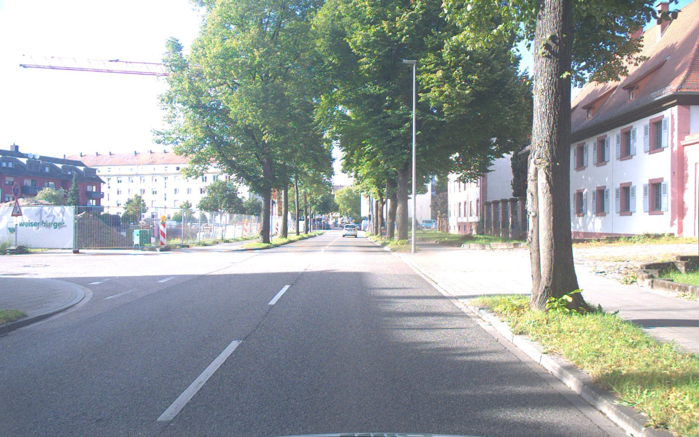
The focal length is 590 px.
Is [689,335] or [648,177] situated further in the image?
[648,177]

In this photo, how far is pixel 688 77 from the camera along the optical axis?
2764 centimetres

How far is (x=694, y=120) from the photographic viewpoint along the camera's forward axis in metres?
27.4

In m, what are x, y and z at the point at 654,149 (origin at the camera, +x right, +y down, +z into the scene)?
(15.11, -3.16, 29.73)

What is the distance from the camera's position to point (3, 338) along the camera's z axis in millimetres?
7806

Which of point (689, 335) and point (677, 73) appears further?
point (677, 73)

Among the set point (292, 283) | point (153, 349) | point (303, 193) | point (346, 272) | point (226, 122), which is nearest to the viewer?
point (153, 349)

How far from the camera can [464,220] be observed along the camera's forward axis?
77922 mm

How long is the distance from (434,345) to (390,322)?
1.52m

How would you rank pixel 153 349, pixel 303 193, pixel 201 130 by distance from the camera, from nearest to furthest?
pixel 153 349, pixel 201 130, pixel 303 193

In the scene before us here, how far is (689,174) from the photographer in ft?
88.7

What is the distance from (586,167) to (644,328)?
33.1 meters

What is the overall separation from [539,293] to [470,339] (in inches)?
54.2

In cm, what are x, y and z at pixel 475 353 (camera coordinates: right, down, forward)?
(136, 150, 666)

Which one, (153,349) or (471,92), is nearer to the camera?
(153,349)

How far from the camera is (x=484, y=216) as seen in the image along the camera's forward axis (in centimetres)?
6796

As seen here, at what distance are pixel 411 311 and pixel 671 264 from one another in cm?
870

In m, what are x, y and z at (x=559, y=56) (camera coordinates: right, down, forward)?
(2.76, -2.04, 7.94)

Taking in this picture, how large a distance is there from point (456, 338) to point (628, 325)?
6.78ft

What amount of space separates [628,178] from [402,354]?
29.7 metres

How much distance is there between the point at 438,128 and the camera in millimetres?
31328

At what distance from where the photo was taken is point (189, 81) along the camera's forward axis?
32.7 metres

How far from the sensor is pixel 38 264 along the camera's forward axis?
20887 mm
